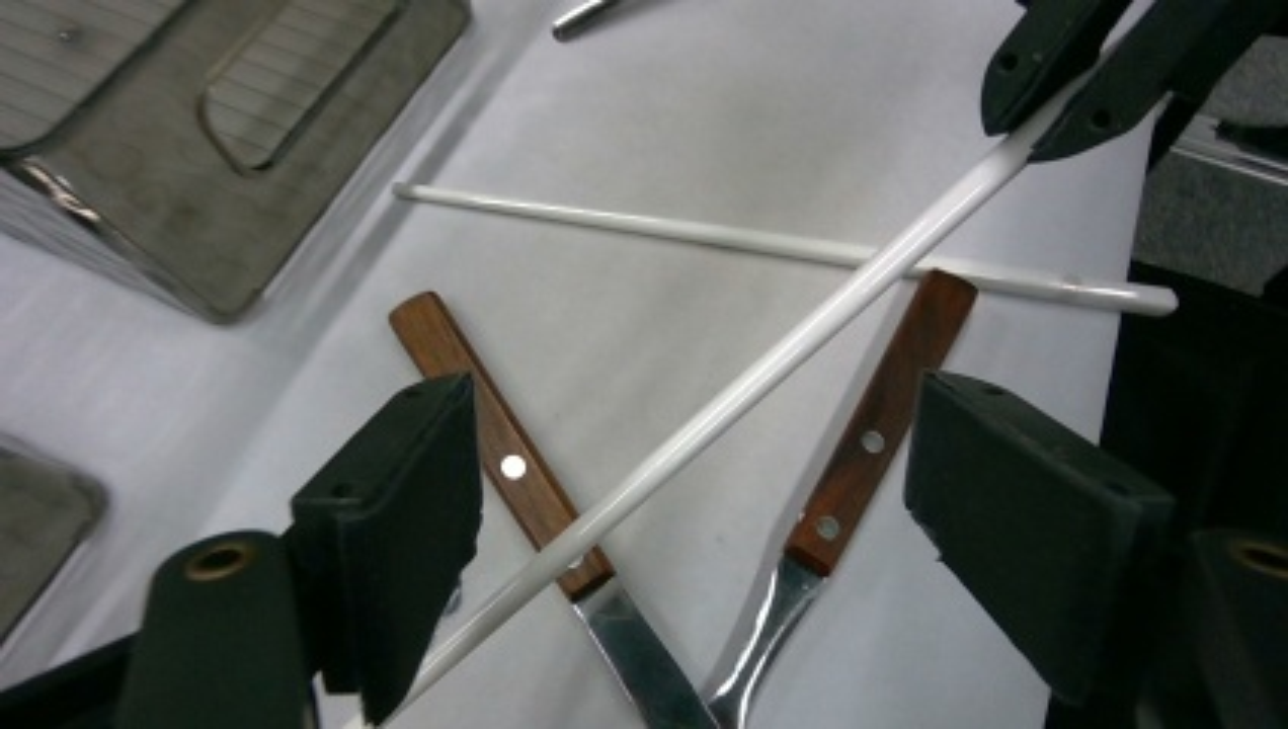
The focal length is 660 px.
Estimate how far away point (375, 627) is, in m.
0.066
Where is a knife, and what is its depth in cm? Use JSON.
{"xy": [937, 311], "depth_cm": 19.0}
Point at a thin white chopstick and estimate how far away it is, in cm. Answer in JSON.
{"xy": [1003, 159], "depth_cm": 12.0}
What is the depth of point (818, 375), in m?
0.194
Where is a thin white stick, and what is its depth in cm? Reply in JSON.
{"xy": [1034, 284], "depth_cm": 20.3}
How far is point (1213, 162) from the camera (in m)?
0.962
